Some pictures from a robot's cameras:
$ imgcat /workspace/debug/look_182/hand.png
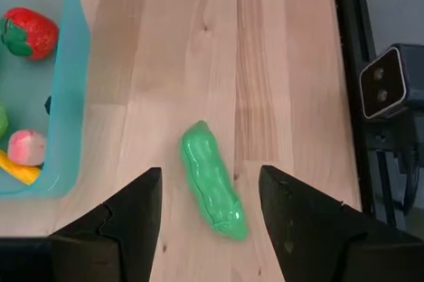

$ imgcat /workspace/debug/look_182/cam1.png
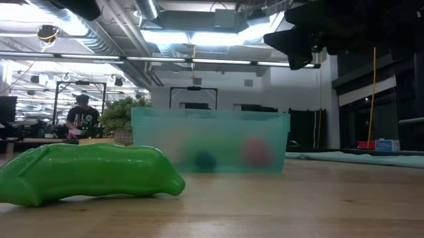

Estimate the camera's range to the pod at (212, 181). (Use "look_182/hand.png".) 19.7 centimeters
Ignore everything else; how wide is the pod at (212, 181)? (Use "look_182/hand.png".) 2.7 centimeters
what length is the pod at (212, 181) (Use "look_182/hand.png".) 8.4 centimeters
